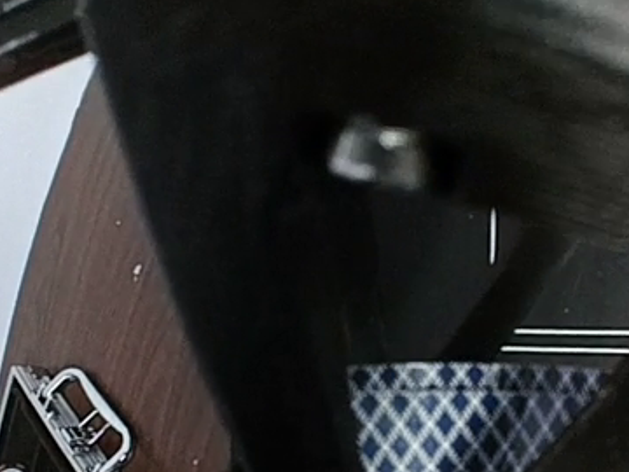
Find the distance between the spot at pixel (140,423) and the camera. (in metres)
0.386m

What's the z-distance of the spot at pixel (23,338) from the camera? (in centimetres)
50.7cm

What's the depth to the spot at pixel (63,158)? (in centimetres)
51.2cm

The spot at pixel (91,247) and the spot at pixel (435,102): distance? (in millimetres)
458mm

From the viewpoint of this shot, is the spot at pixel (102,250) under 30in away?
yes

